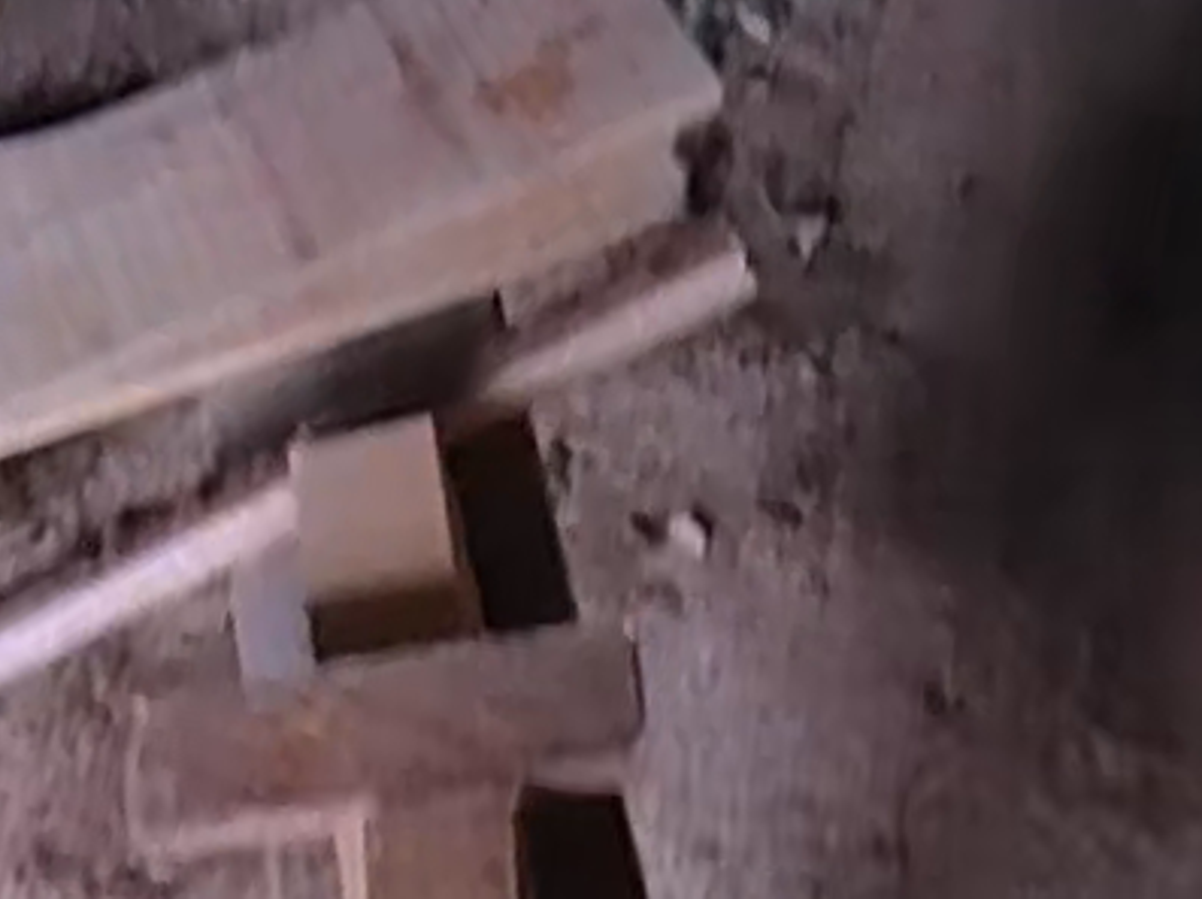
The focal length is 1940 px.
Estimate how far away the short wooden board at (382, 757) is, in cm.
54.1
